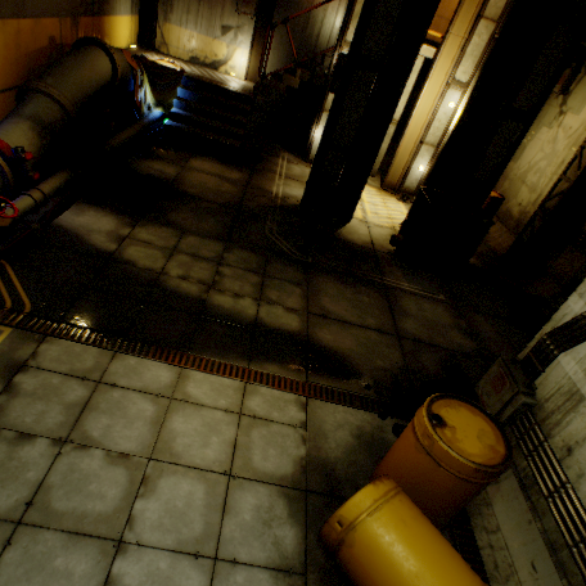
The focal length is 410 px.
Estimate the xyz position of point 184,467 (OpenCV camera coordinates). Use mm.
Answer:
(-1005, 1616, 3603)

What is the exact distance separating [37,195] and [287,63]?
33.9ft

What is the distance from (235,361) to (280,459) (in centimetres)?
141

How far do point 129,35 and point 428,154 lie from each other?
9459 mm

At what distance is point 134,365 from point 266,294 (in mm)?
2483

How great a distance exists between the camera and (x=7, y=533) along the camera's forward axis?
9.05 feet

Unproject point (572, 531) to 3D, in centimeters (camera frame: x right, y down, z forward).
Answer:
(236, 203, 335)

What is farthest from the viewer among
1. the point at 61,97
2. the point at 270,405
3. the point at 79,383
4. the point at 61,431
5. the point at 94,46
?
the point at 94,46

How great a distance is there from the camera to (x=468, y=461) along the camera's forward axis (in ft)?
10.1

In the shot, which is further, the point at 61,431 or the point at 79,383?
the point at 79,383

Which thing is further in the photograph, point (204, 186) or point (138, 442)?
point (204, 186)

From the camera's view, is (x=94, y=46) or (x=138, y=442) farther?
(x=94, y=46)

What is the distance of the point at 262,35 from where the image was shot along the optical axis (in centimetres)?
1361

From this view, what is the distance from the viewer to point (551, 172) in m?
10.7

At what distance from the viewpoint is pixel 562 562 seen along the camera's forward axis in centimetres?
337

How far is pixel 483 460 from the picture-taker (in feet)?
10.4

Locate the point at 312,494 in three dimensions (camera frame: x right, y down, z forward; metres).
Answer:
(0.19, 1.94, 3.76)

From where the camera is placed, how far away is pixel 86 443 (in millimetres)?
3512

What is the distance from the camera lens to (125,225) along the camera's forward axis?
6.85 metres

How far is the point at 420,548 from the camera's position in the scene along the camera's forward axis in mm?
2793

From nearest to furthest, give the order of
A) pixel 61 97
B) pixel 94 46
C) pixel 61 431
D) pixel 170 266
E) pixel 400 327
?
pixel 61 431, pixel 170 266, pixel 400 327, pixel 61 97, pixel 94 46

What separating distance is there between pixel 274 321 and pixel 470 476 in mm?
3362

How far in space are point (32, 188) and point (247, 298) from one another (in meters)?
3.68
